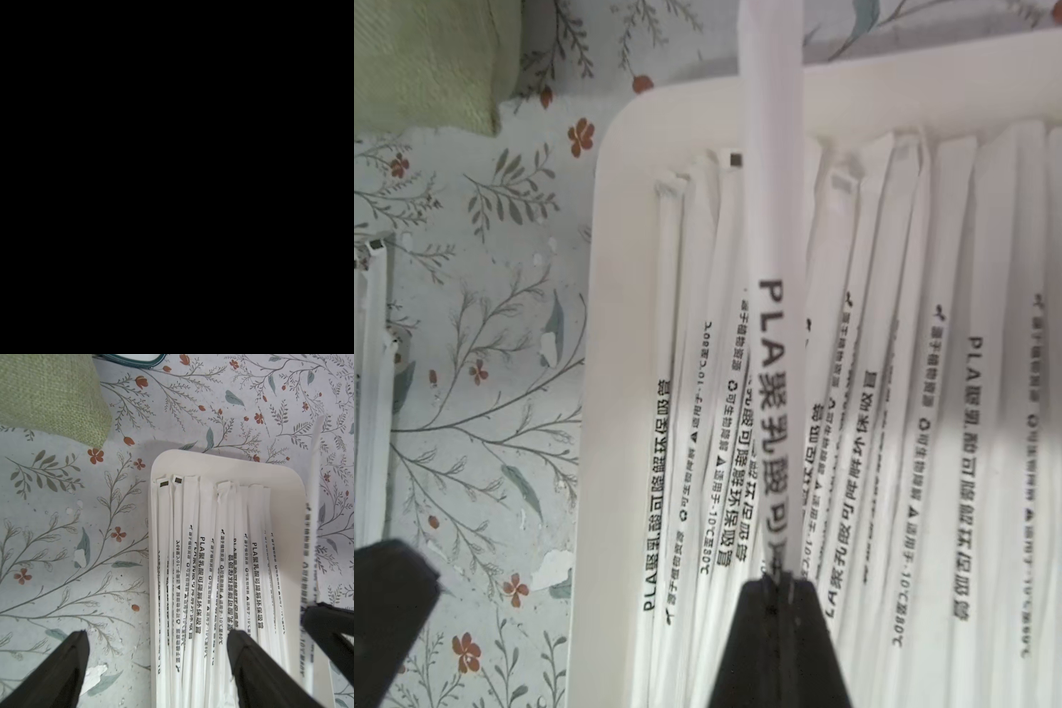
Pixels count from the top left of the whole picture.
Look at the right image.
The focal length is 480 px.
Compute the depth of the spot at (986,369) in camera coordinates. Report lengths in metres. About 0.161 m.
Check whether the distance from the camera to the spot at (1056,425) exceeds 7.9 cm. yes
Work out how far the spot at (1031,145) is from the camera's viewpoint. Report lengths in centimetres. 15.4 cm from the camera.
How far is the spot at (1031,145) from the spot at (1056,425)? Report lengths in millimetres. Estimated: 93 mm.
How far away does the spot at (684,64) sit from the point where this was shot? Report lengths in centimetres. About 22.1 cm.
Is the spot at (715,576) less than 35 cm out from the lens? yes
